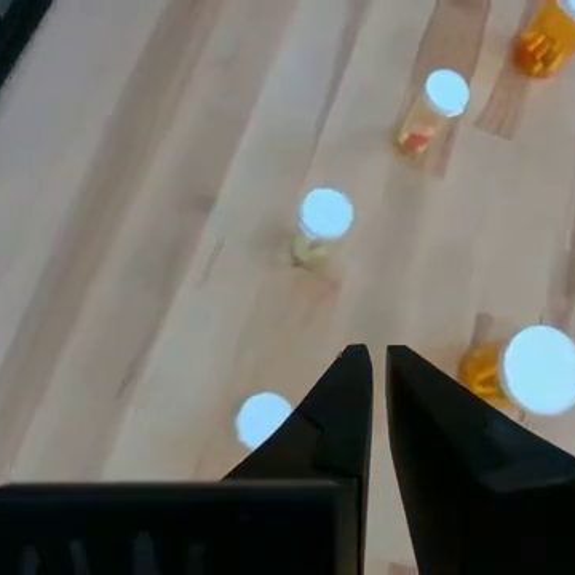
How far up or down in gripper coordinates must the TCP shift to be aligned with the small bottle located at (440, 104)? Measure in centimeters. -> You'd move 4.7cm up.
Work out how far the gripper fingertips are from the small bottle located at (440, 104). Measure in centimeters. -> Distance is 22.2cm.
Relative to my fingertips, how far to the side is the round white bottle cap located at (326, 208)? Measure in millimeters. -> Something like 17mm left.
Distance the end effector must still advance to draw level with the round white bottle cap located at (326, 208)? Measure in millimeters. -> About 162mm, forward only.
